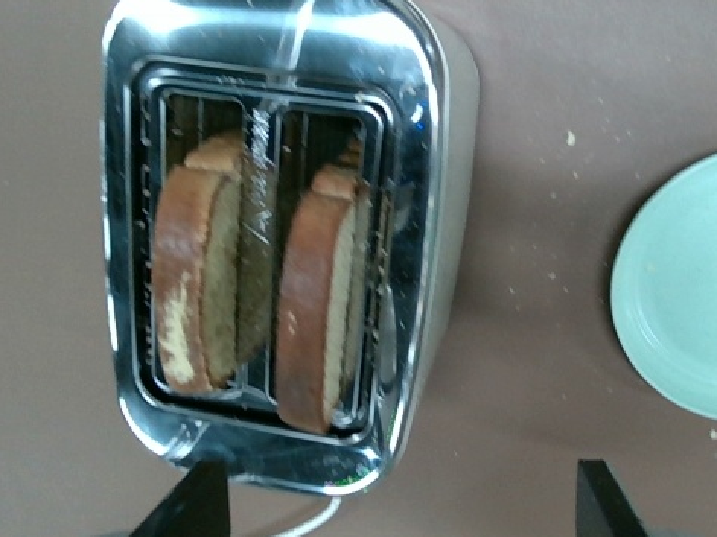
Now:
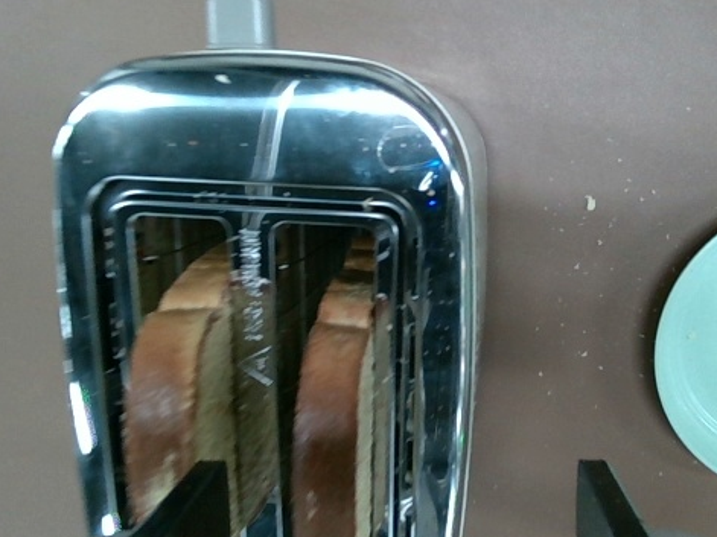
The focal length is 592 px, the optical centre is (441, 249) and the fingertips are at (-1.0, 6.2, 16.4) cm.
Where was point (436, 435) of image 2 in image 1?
[400, 297]
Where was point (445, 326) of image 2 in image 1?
[415, 207]
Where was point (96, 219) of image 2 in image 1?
[135, 93]
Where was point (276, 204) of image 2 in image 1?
[285, 93]
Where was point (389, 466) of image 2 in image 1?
[360, 322]
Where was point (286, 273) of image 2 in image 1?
[289, 157]
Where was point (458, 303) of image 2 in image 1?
[428, 188]
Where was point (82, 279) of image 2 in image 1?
[120, 142]
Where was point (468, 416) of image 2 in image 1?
[428, 290]
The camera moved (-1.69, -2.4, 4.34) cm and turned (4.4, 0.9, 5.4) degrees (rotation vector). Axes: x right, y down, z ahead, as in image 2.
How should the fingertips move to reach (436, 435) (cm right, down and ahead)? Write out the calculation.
In image 1: (400, 297)
Lens distortion: small
Corrected for the turn = (400, 297) rotated by (-4.4, -0.9, -5.4) degrees = (397, 347)
Disparity in y = 347 - 435 = -88 px
Pixels from centre = 347 - 249 = 98 px
Depth = (focal length * move down - pixels from centre * move ahead) / disparity = (592 * (-2.4) - 98 * 4.34) / (-88) = (-1420.8 - 425.32) / (-88) = -1846.12 / (-88) = 21.0 cm
Right of the camera = (x - centre x) * depth / focal length = (436 - 441) * 21.0 / 592 = -0.2 cm
Down from the camera = (y - centre y) * depth / focal length = (435 - 249) * 21.0 / 592 = 6.6 cm
Offset = (right, down, depth) - fingertips = (-0.2, 6.6, 21.0) - (-1.0, 6.2, 16.4) = (0.8, 0.4, 4.6) cm
Is that point where the fingertips would close? no
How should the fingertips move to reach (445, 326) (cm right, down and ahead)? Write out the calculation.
In image 1: (415, 207)
Lens distortion: small
Corrected for the turn = (415, 207) rotated by (-4.4, -0.9, -5.4) degrees = (404, 256)
Disparity in y = 256 - 326 = -70 px
Pixels from centre = 256 - 249 = 7 px
Depth = (focal length * move down - pixels from centre * move ahead) / disparity = (592 * (-2.4) - 7 * 4.34) / (-70) = (-1420.8 - 30.38) / (-70) = -1451.18 / (-70) = 20.7 cm
Right of the camera = (x - centre x) * depth / focal length = (445 - 441) * 20.7 / 592 = 0.1 cm
Down from the camera = (y - centre y) * depth / focal length = (326 - 249) * 20.7 / 592 = 2.7 cm
Offset = (right, down, depth) - fingertips = (0.1, 2.7, 20.7) - (-1.0, 6.2, 16.4) = (1.1, -3.5, 4.3) cm
Is that point where the fingertips would close? no
